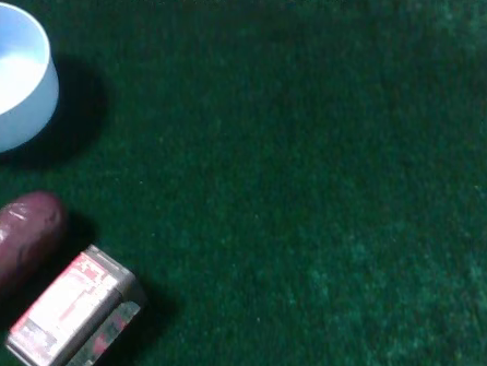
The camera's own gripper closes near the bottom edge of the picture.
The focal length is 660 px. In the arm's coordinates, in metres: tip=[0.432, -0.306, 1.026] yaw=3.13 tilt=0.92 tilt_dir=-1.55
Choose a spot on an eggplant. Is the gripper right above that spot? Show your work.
Eggplant: at (23, 234)
Going straight down, the gripper lands: below the picture
Gap right in the picture ≈ -0.142 m
Gap up in the picture ≈ 0.154 m
Picture right, in the arm's axes = (cos(yaw), sin(yaw)) = (cos(3.13), sin(3.13)) = (-1.000, 0.012)
Picture up, in the arm's axes = (-sin(yaw), cos(yaw)) = (-0.012, -1.000)
Move = gap right · picture right + gap up · picture up = -0.142 · (-1.000, 0.012) + 0.154 · (-0.012, -1.000) = (0.140, -0.156) m
New position = tip + move = (0.432, -0.306) + (0.140, -0.156) = (0.572, -0.462) m
Length of the move = √(0.140² + (-0.156)²) = 0.210 m
Lined up (within 0.02 m)? 0.210 ≥ 0.02, so no
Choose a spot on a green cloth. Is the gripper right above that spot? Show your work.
Green cloth: at (319, 144)
Going straight down, the gripper lands: below the picture
Gap right in the picture ≈ 0.057 m
Gap up in the picture ≈ 0.246 m
Picture right, in the arm's axes = (cos(yaw), sin(yaw)) = (cos(3.13), sin(3.13)) = (-1.000, 0.012)
Picture up, in the arm's axes = (-sin(yaw), cos(yaw)) = (-0.012, -1.000)
Move = gap right · picture right + gap up · picture up = 0.057 · (-1.000, 0.012) + 0.246 · (-0.012, -1.000) = (-0.060, -0.245) m
New position = tip + move = (0.432, -0.306) + (-0.060, -0.245) = (0.372, -0.551) m
Length of the move = √((-0.060)² + (-0.245)²) = 0.252 m
Lined up (within 0.02 m)? 0.252 ≥ 0.02, so no
